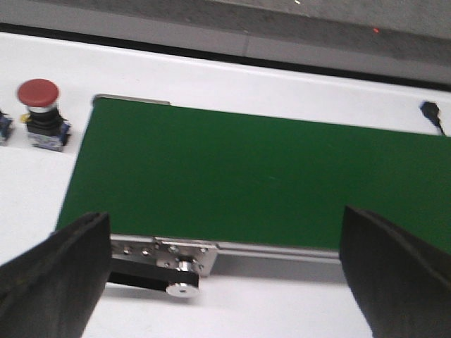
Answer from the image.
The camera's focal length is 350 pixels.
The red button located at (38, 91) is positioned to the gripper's left.
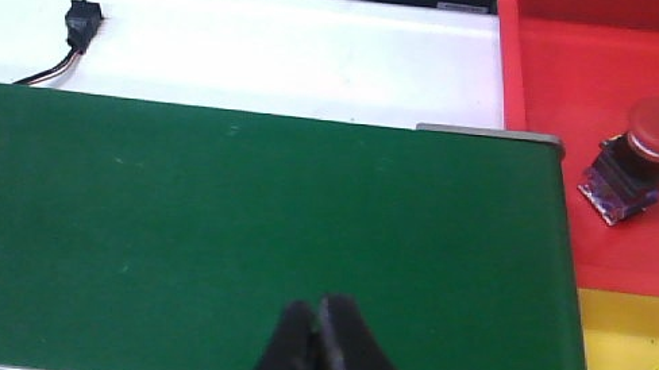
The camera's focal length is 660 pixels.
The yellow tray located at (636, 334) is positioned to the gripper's right.
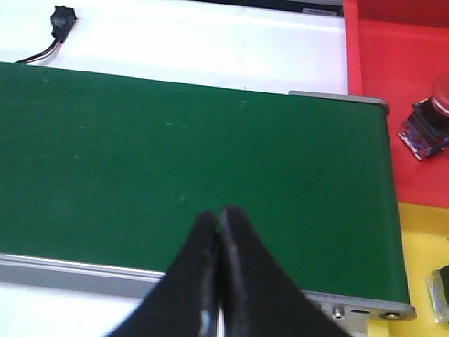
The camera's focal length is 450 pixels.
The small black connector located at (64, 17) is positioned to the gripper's left.
